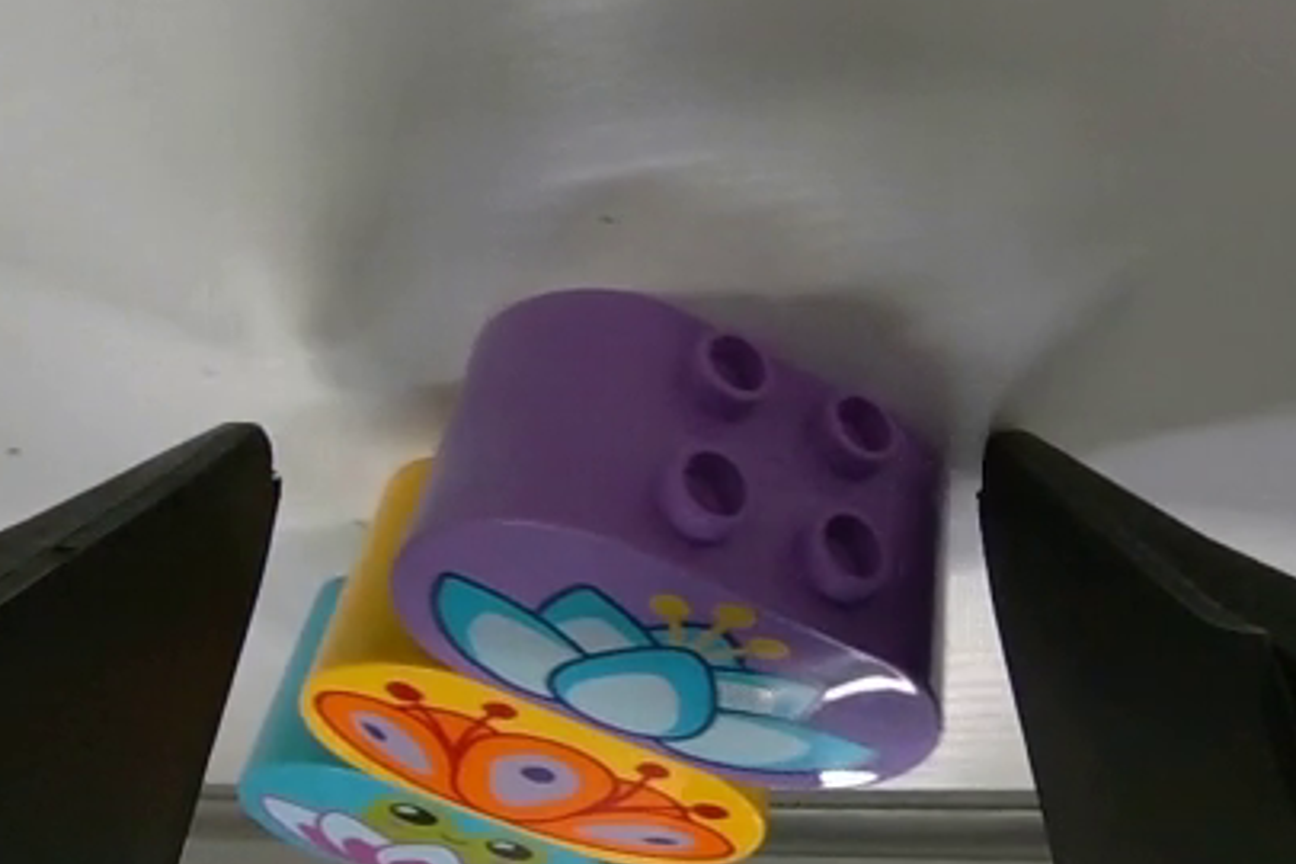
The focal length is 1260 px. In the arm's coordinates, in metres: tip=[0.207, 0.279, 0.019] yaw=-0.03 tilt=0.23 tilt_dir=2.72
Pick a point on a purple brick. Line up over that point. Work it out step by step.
Purple brick: pixel (676, 539)
Where the gripper would land: (622, 459)
Error right in the image: about 0.011 m
Error up in the image: about 0.019 m, ignoring height (the point only appears below the landing spot because of the viewpoint)
Image right, in the arm's axes = (cos(yaw), sin(yaw)) = (cos(-0.03), sin(-0.03)) = (1.000, -0.030)
Image up, in the arm's axes = (-sin(yaw), cos(yaw)) = (0.030, 1.000)
Move = error right * image right + error up * image up = 0.011 * (1.000, -0.030) + 0.019 * (0.030, 1.000) = (0.012, 0.019) m
New position = tip + move = (0.207, 0.279) + (0.012, 0.019) = (0.219, 0.298) m
Distance to move = sqrt(0.012^2 + 0.019^2) = 0.022 m
Already lined up (within 0.02 m)? 0.022 >= 0.02, so no
